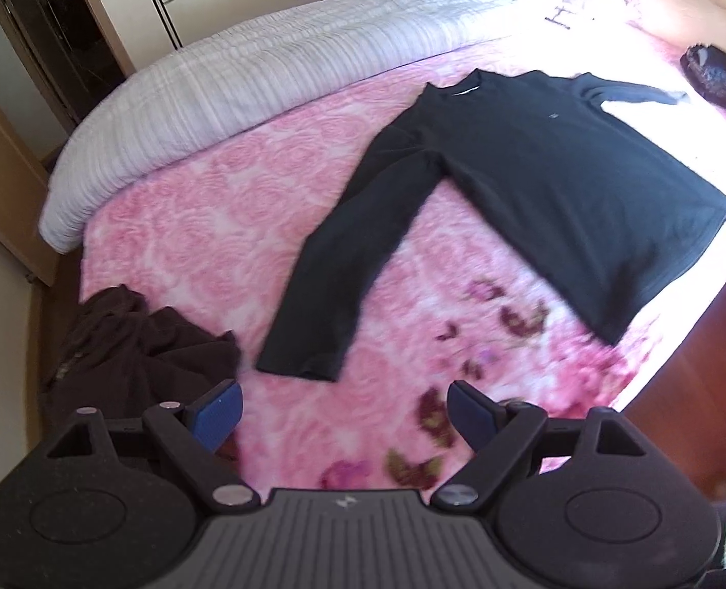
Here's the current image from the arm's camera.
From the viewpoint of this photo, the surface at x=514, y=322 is 16.8 inches away.
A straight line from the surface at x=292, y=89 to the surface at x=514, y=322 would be 27.0 inches long.
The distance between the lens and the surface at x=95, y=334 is 15.7 inches.
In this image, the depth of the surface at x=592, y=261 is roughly 17.6 inches.
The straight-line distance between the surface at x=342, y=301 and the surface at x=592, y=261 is 13.4 inches.
